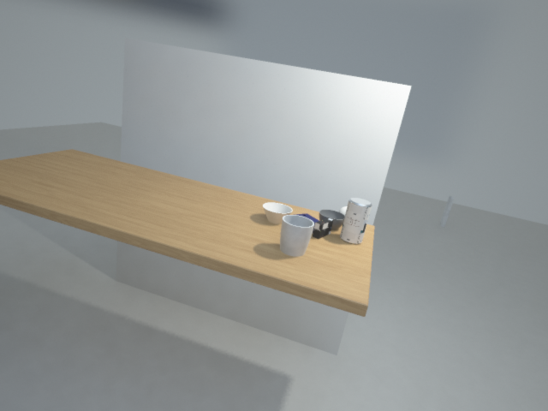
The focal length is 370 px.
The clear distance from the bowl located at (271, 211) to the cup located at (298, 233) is 0.11 m.
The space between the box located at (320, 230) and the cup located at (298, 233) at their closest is 0.09 m.
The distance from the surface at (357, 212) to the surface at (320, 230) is 0.11 m.
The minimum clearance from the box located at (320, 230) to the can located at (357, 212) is 0.03 m.
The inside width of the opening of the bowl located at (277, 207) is 0.09 m.
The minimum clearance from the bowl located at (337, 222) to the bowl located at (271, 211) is 0.09 m.
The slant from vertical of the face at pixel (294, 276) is 90°.
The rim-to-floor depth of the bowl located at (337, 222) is 0.04 m.
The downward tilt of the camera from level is 18°.
